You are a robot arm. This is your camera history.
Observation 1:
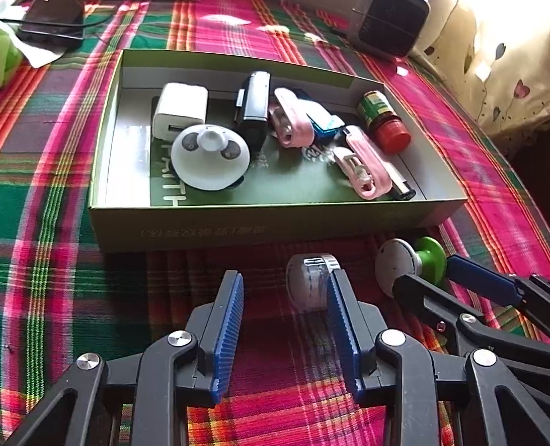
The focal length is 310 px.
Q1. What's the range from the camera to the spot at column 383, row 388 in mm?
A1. 67 millimeters

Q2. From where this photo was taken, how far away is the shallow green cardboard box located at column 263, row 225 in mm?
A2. 147 millimeters

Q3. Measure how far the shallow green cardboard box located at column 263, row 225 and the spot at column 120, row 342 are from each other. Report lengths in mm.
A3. 87 millimeters

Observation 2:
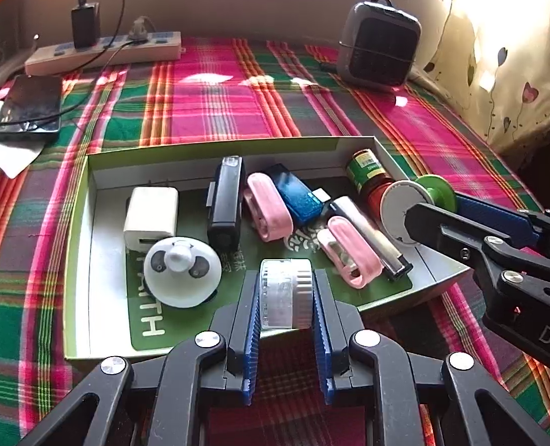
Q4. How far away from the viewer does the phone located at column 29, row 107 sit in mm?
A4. 239 millimeters

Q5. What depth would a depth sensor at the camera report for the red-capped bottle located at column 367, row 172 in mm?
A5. 237 millimeters

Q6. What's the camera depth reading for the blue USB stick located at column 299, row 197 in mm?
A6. 223 millimeters

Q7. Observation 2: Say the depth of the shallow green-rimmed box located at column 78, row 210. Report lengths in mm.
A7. 164 millimeters

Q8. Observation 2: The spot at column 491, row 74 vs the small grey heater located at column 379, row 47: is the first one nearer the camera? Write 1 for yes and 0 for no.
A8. 0

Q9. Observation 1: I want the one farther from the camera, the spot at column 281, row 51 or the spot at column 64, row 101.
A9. the spot at column 281, row 51

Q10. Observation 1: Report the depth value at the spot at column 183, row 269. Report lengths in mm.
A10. 147 millimeters

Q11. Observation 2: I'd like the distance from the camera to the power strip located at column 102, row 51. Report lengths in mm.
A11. 341 millimeters

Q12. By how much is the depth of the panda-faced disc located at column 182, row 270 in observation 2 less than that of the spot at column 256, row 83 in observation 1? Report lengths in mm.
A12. 45 millimeters

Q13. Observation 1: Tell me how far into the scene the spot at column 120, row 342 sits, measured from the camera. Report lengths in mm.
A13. 117 millimeters

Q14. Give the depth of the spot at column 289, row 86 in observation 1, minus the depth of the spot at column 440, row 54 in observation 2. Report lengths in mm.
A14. -301 millimeters

